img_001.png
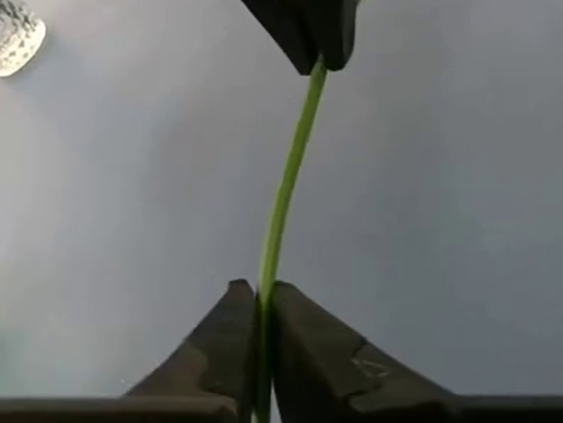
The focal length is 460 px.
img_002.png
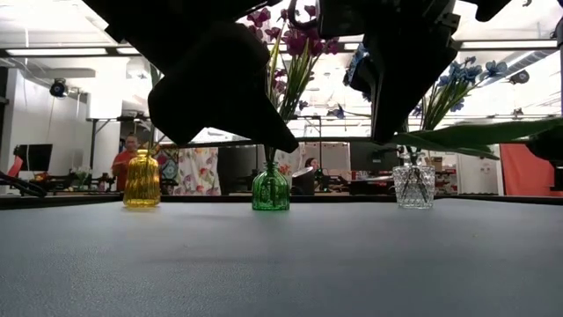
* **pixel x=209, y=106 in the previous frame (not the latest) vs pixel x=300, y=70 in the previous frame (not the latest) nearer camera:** Pixel x=300, y=70 in the previous frame (not the latest)
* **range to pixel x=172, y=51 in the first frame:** 11.0 inches
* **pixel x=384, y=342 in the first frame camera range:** 6.3 inches
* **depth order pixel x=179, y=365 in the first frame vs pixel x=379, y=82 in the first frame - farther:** Pixel x=379, y=82 in the first frame
